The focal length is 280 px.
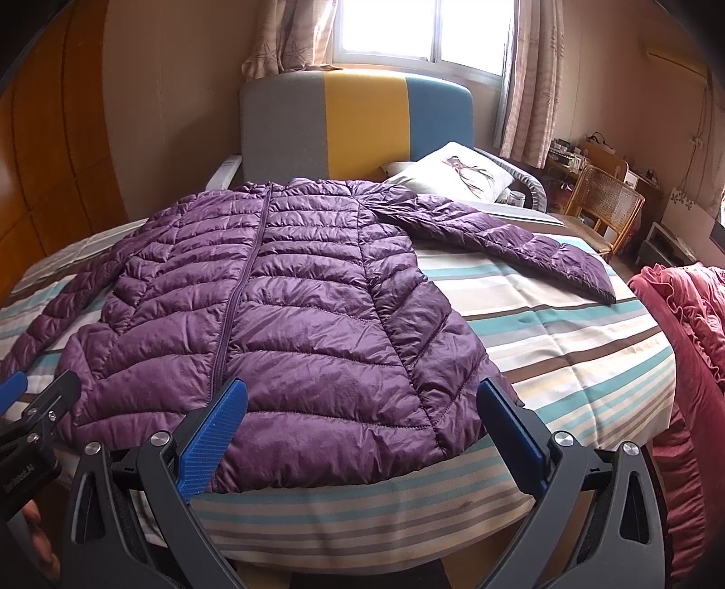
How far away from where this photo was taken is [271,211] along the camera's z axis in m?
0.45

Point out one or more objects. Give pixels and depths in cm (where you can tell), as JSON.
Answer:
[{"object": "red blanket", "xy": [689, 326]}, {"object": "pillow", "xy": [453, 177], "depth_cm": 83.3}]

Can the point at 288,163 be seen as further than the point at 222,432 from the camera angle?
Yes

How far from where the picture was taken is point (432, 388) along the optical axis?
19.5cm

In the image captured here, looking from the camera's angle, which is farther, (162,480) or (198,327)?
(198,327)

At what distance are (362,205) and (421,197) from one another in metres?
0.12

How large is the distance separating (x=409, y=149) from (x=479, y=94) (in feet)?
2.40

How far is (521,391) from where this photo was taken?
222 millimetres

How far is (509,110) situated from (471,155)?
73.9 cm

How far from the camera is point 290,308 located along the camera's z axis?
0.841 ft

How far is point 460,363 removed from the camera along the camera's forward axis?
0.20m

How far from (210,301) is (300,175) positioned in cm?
100.8

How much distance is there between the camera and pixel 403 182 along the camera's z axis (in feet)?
2.68

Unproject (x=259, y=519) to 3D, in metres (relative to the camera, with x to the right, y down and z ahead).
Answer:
(-0.072, 0.150, 0.139)

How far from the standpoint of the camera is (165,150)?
1.07 m

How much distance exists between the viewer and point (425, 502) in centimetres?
15.9

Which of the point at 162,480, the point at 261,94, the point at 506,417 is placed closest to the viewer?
the point at 162,480

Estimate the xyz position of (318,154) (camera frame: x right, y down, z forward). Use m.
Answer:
(-0.193, -0.626, 1.060)
